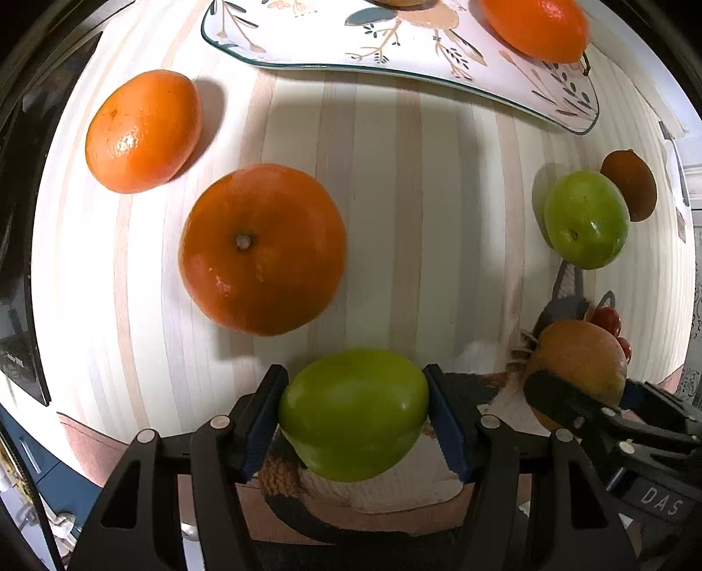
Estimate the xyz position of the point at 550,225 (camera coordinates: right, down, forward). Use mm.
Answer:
(90, -33, 95)

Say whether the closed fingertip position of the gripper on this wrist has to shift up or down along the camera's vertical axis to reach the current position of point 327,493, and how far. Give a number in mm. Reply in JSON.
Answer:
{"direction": "down", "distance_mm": 80}

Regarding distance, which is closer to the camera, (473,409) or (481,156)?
(473,409)

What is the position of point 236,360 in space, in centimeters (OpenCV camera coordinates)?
(-5.5, 2.9, 11.6)

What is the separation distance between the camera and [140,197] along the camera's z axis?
0.337 feet

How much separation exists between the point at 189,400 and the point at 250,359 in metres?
0.047

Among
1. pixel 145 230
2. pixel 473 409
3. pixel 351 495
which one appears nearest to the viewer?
pixel 473 409

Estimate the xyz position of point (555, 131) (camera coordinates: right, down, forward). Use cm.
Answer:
(13.6, -11.1, 11.5)

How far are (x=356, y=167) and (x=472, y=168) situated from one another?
0.059 m

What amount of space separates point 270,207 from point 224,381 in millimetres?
90

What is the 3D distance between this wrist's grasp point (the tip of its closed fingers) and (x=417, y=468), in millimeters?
75

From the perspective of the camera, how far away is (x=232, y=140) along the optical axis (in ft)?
0.342

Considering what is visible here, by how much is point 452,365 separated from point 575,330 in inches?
2.61

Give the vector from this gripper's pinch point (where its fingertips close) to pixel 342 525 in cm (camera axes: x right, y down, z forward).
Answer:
(-0.6, 11.8, 0.2)

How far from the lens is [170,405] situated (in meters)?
0.116

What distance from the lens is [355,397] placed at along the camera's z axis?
83mm

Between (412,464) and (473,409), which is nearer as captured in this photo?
(473,409)

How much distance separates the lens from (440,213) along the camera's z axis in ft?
0.380

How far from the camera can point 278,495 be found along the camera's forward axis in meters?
0.124

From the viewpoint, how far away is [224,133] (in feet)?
0.339

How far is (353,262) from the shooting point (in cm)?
11.5

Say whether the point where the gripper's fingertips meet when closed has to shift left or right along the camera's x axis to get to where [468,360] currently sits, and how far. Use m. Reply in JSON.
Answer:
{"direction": "right", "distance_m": 0.059}

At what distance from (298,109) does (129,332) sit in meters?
0.147

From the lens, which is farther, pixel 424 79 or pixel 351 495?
pixel 351 495

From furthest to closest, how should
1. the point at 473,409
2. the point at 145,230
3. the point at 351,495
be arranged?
the point at 351,495, the point at 145,230, the point at 473,409

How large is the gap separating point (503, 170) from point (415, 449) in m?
0.159

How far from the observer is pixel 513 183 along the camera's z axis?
0.117 m
